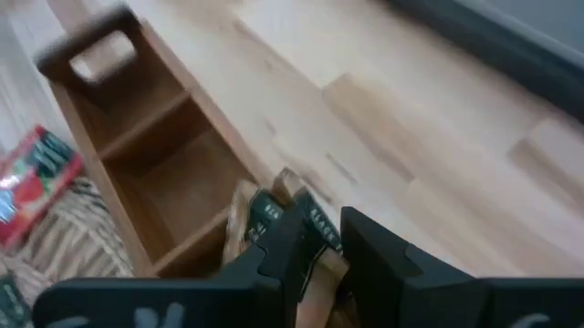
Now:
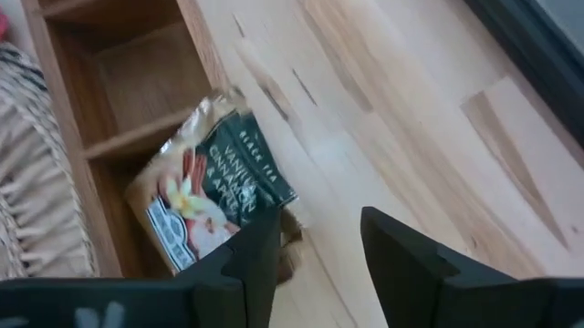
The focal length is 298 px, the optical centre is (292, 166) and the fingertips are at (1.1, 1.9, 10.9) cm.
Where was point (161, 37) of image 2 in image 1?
[196, 147]
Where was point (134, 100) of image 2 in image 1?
[182, 209]
